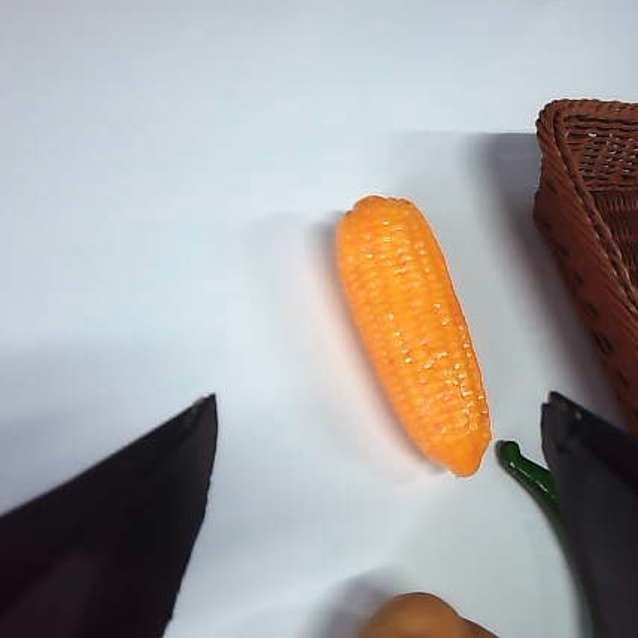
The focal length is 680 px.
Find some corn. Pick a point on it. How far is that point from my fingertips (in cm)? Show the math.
Where the fingertips would meet: at (380, 417), depth ~ 13.3 cm
Corn: at (397, 283), depth ~ 30.8 cm
Ahead = object depth - fingertip depth = 30.8 - 13.3 = 17.5 cm
Right of the fingertips ~ 0.7 cm
Down from the fingertips ~ -2.6 cm
Straight-line distance = sqrt(ahead**2 + right**2 + down**2) = sqrt(17.5**2 + 0.7**2 + (-2.6)**2) = 17.7 cm
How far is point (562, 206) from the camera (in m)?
0.38
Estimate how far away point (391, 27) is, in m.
0.47
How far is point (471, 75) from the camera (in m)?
0.48
